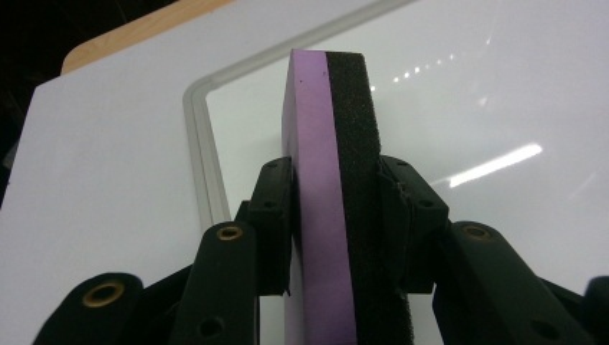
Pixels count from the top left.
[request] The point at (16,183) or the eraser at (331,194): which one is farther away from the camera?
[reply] the point at (16,183)
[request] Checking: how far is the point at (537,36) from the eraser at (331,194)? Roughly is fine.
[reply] ~18 cm
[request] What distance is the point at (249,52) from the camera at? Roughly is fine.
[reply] ~26 cm
